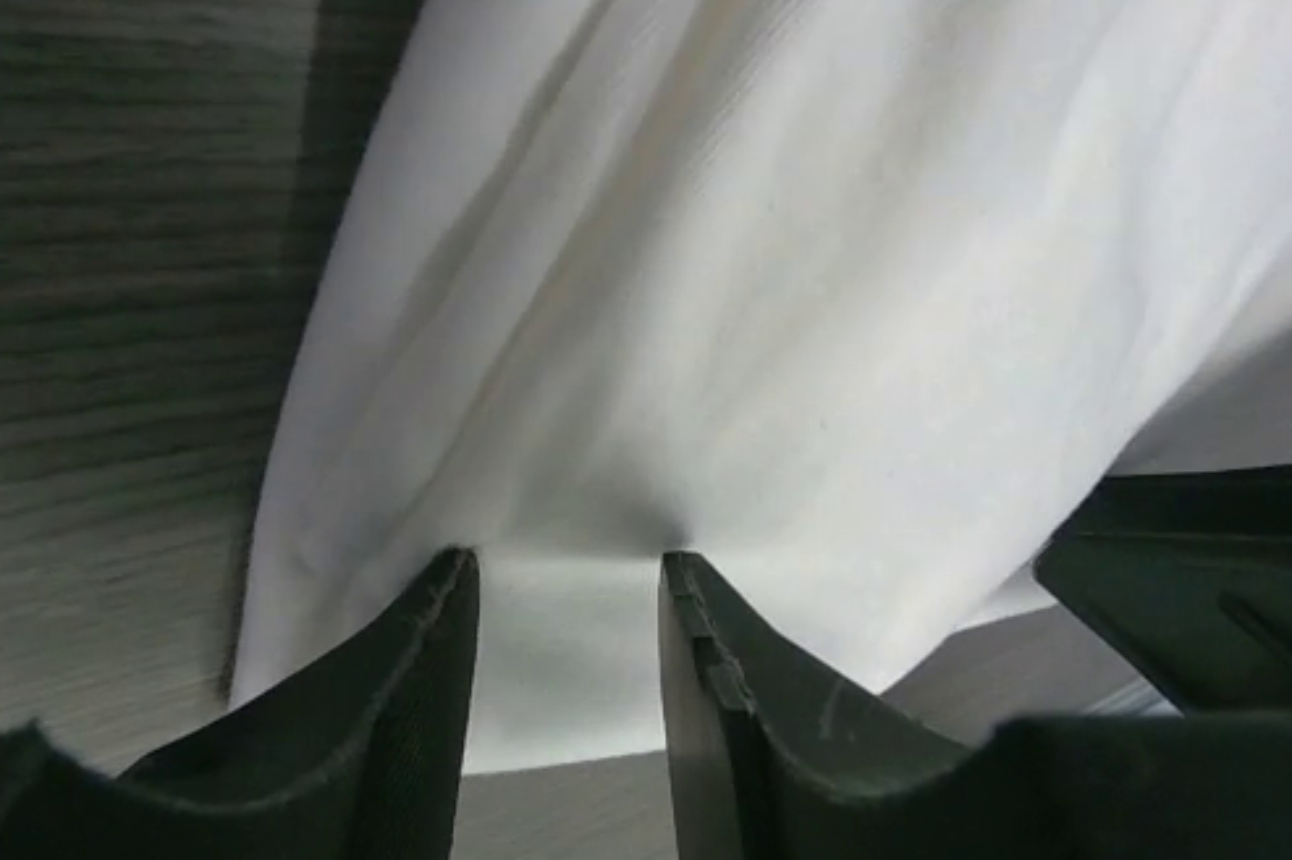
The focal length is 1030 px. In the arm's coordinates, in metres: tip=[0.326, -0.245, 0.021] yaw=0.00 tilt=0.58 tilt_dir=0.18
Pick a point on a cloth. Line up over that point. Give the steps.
Cloth: pixel (847, 163)
Spot straight below the gripper: (557, 544)
Offset right in the image ≈ 0.050 m
Offset up in the image ≈ 0.045 m
Image right, in the arm's axes = (cos(yaw), sin(yaw)) = (cos(0.00), sin(0.00)) = (1.000, 0.000)
Image up, in the arm's axes = (-sin(yaw), cos(yaw)) = (0.000, 1.000)
Move = offset right × image right + offset up × image up = 0.050 × (1.000, 0.000) + 0.045 × (0.000, 1.000) = (0.050, 0.045) m
Goal = tip + move = (0.326, -0.245) + (0.050, 0.045) = (0.376, -0.200) m
Distance to move = √(0.050² + 0.045²) = 0.067 m
Already lined up (within 0.02 m)? 0.067 ≥ 0.02, so no
